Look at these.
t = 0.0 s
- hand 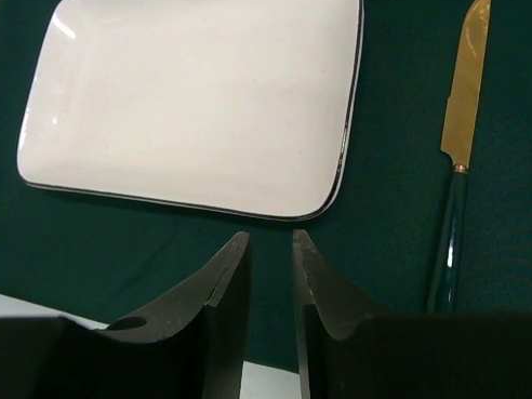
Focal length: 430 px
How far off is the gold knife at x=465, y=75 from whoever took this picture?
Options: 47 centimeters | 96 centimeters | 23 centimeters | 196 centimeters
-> 23 centimeters
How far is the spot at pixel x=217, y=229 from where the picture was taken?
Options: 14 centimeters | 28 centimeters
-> 28 centimeters
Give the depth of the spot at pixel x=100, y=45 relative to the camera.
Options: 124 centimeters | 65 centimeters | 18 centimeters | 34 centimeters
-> 34 centimeters
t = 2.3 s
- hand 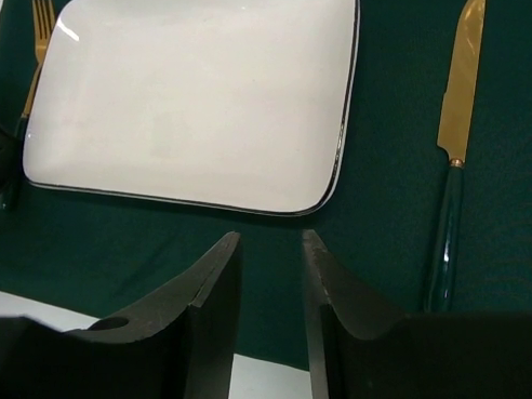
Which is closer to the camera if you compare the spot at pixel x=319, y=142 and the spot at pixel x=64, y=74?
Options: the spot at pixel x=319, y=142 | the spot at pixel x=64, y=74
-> the spot at pixel x=319, y=142
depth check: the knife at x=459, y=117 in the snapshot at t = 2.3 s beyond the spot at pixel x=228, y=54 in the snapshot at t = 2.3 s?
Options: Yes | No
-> No
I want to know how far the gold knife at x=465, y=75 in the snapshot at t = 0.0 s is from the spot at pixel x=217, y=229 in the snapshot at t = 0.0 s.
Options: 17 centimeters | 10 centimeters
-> 17 centimeters
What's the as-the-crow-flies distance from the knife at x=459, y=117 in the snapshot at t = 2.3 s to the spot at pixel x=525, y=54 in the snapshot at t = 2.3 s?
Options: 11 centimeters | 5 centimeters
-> 5 centimeters
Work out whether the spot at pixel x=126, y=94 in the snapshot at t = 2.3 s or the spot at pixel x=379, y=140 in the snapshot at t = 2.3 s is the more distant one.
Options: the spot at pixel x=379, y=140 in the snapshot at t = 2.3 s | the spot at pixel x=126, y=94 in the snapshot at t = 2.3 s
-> the spot at pixel x=126, y=94 in the snapshot at t = 2.3 s
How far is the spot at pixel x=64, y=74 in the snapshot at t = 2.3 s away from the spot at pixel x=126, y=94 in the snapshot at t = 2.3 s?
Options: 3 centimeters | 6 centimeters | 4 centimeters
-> 6 centimeters
